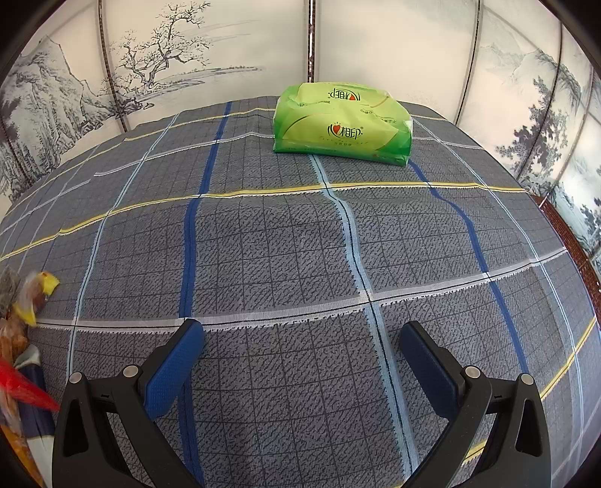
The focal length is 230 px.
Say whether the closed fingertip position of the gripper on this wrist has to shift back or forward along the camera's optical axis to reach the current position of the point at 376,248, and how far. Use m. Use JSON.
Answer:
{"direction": "forward", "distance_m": 0.019}

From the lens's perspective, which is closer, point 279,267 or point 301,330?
point 301,330

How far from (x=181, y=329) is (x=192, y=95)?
0.55m

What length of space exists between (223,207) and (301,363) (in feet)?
0.42

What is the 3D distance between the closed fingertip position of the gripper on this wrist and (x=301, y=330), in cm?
1.4

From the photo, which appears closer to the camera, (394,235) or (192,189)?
(394,235)

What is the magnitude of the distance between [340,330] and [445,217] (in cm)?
13.7

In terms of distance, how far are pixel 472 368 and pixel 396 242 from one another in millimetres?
104

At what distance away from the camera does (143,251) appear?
5.71 inches

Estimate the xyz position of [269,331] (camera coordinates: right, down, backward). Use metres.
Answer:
(-0.016, 0.041, -0.116)

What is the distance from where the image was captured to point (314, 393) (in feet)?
0.32

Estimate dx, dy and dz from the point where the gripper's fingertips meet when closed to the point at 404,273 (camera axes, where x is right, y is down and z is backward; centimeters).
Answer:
(6.5, -2.4, -0.7)

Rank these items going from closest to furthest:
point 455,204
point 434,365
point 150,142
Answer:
point 434,365
point 455,204
point 150,142

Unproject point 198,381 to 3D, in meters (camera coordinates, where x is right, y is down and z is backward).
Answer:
(-0.052, 0.065, -0.097)

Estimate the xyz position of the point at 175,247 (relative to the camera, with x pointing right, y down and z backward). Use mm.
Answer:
(-88, -4, -147)

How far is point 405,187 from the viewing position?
19.0cm

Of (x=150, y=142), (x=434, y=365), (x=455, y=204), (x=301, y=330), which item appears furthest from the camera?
(x=150, y=142)

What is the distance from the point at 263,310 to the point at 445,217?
0.17 meters

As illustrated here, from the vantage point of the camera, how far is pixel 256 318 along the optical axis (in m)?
0.12

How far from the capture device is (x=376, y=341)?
0.368 ft

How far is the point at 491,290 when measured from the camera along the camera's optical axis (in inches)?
5.00

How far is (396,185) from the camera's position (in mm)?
191

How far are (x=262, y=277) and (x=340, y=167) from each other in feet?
0.43

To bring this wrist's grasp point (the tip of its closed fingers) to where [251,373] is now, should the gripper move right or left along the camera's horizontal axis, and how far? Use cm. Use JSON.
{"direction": "left", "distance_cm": 2.5}

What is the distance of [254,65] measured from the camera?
0.38 metres

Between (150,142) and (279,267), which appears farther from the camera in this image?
(150,142)

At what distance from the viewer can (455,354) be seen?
0.10 meters
